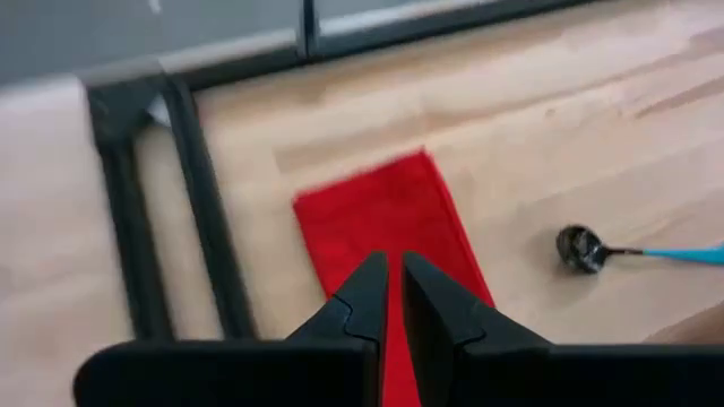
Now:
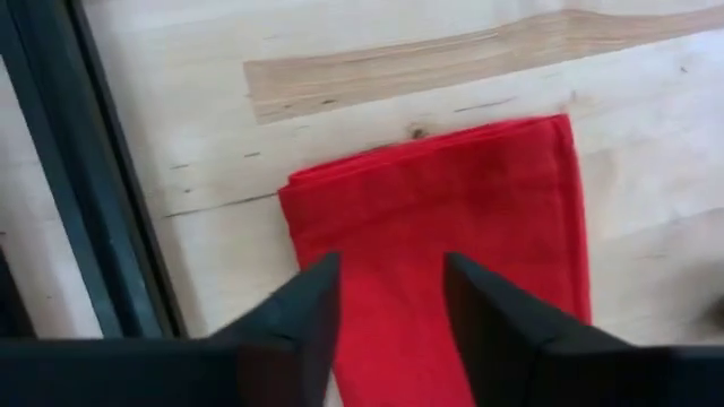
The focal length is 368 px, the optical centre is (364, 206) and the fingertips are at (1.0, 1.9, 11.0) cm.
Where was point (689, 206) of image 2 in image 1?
[526, 198]
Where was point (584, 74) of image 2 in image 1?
[442, 139]
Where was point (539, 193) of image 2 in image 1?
[424, 192]
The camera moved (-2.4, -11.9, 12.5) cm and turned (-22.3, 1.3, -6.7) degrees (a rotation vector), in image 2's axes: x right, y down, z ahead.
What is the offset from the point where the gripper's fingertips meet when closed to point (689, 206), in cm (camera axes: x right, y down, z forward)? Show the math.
Same point in image 1: (526, 198)
Lens distortion: small
With the camera's turn undone = (526, 198) rotated by (22.3, -1.3, 6.7) degrees = (537, 68)
Disparity in x = 537 − 689 = -152 px
Pixels from centre = 537 − 364 = 173 px
Depth = (focal length × move right − pixels from centre × move ahead) ÷ disparity = (368 × (-2.4) − 173 × 12.5) ÷ (-152) = (-883.2 − 2162.5) ÷ (-152) = -3045.7 ÷ (-152) = 20.0 cm
Right of the camera ≈ 18.0 cm
Down from the camera ≈ 0.0 cm
Offset = (right, down, depth) − fingertips = (18.0, 0.0, 20.0) − (1.0, 1.9, 11.0) = (17.0, -1.9, 9.0) cm
If I closed now, would that point be between the fingertips? no
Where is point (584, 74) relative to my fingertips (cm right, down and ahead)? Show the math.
Same point in image 1: (442, 139)
Lens distortion: small
With the camera's turn undone = (442, 139) rotated by (22.3, -1.3, 6.7) degrees = (463, -17)
Disparity in x = 463 − 584 = -121 px
Pixels from centre = 463 − 364 = 99 px
Depth = (focal length × move right − pixels from centre × move ahead) ÷ disparity = (368 × (-2.4) − 99 × 12.5) ÷ (-121) = (-883.2 − 1237.5) ÷ (-121) = -2120.7 ÷ (-121) = 17.5 cm
Right of the camera ≈ 10.6 cm
Down from the camera ≈ -6.4 cm
Offset = (right, down, depth) − fingertips = (10.6, -6.4, 17.5) − (1.0, 1.9, 11.0) = (9.6, -8.3, 6.5) cm
If I closed now, would that point be between the fingertips? no
